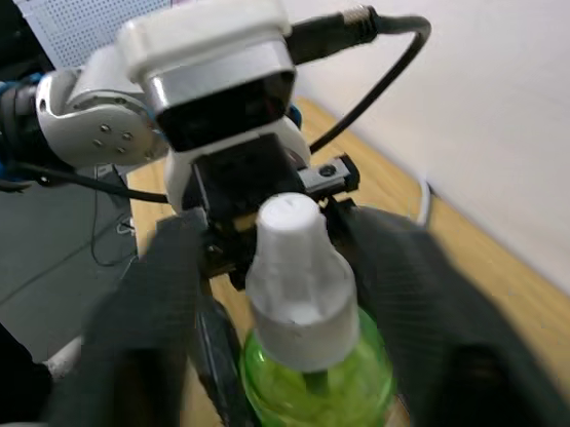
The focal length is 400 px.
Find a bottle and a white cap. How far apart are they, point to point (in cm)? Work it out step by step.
Bottle: pixel (314, 364), depth ~ 10.5 cm
White cap: pixel (299, 282), depth ~ 9.7 cm
Gap in the image plane ~ 2.4 cm
Depth gap = 10.5 - 9.7 = 0.8 cm
Total distance = sqrt(gap in the image plane**2 + depth gap**2) = sqrt(2.4**2 + 0.8**2) = 2.5 cm
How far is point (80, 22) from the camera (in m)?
1.260
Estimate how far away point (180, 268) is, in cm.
7.6
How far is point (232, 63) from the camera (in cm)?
10.8
